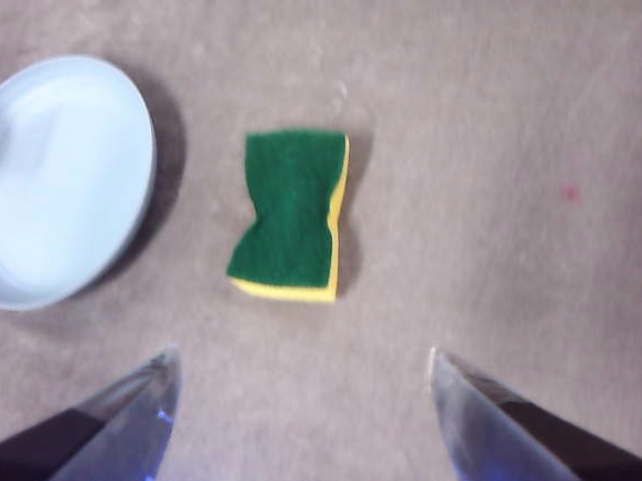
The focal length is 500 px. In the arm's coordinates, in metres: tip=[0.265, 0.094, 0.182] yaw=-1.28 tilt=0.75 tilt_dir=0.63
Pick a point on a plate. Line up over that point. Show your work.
Plate: at (49, 178)
Where the gripper would land: (391, 402)
Offset right in the picture ≈ -0.268 m
Offset up in the picture ≈ 0.176 m
Picture right, in the arm's axes = (cos(yaw), sin(yaw)) = (cos(-1.28), sin(-1.28)) = (0.287, -0.958)
Picture up, in the arm's axes = (-sin(yaw), cos(yaw)) = (0.958, 0.287)
Move = offset right · picture right + offset up · picture up = -0.268 · (0.287, -0.958) + 0.176 · (0.958, 0.287) = (0.092, 0.307) m
Goal = tip + move = (0.265, 0.094) + (0.092, 0.307) = (0.357, 0.401) m
Distance to move = √(0.092² + 0.307²) = 0.320 m
Lined up before the move (within 0.02 m)? 0.320 ≥ 0.02, so no
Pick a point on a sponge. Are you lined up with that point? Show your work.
Sponge: at (288, 213)
Where the gripper would land: (391, 402)
Offset right in the picture ≈ -0.053 m
Offset up in the picture ≈ 0.109 m
Picture right, in the arm's axes = (cos(yaw), sin(yaw)) = (cos(-1.28), sin(-1.28)) = (0.287, -0.958)
Picture up, in the arm's axes = (-sin(yaw), cos(yaw)) = (0.958, 0.287)
Move = offset right · picture right + offset up · picture up = -0.053 · (0.287, -0.958) + 0.109 · (0.958, 0.287) = (0.089, 0.082) m
Goal = tip + move = (0.265, 0.094) + (0.089, 0.082) = (0.354, 0.176) m
Distance to move = √(0.089² + 0.082²) = 0.121 m
Lined up (within 0.02 m)? 0.121 ≥ 0.02, so no
